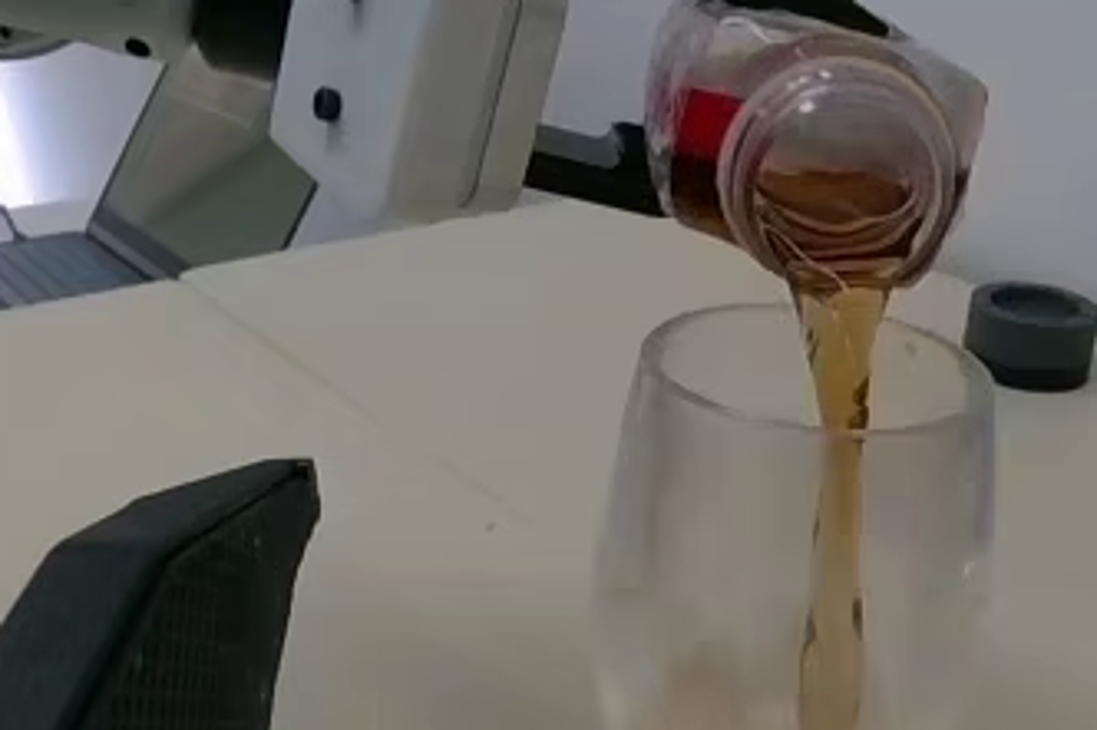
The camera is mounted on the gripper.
The small dark cap: how wide (centimetres)?

approx. 6.4 centimetres

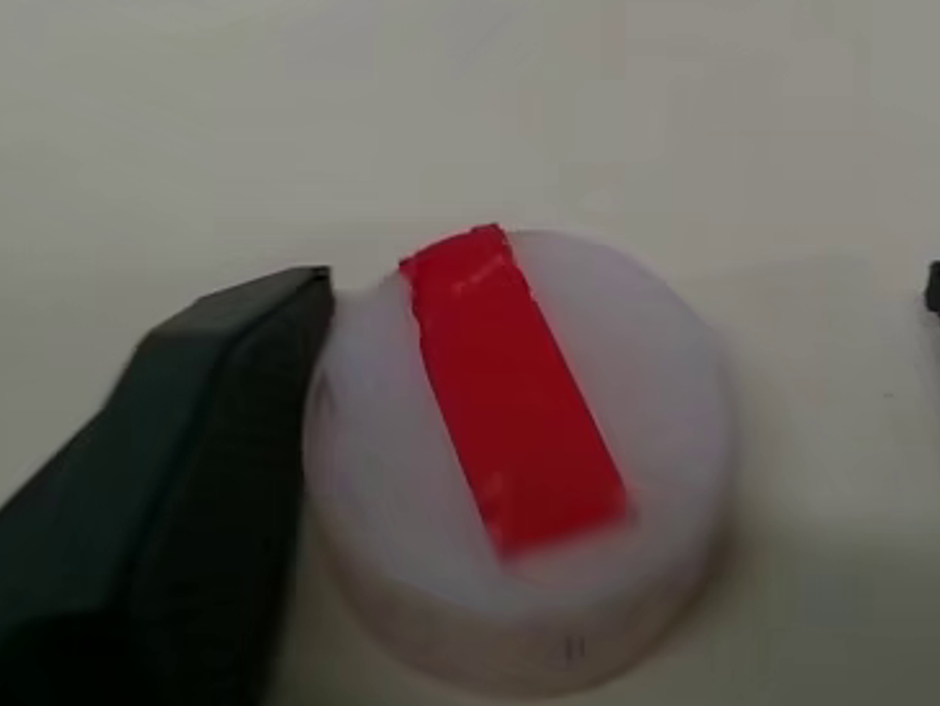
The cap: how wide (centimetres)?

approx. 3.7 centimetres

